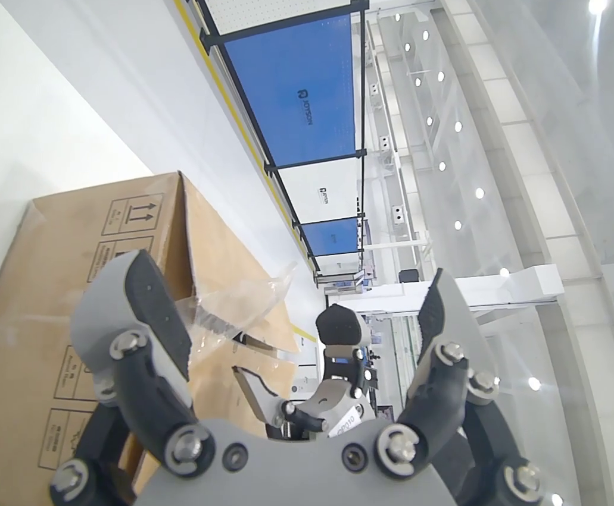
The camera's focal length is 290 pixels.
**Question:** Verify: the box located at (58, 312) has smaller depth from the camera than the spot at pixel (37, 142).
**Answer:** yes

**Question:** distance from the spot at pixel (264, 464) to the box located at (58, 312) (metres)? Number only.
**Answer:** 0.213

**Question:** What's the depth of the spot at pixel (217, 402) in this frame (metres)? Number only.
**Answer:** 0.231

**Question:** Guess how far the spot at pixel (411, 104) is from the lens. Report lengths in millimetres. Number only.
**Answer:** 7015

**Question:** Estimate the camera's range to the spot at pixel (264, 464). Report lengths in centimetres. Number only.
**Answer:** 5.6

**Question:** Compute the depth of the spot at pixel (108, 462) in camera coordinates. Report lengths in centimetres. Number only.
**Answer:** 6.8

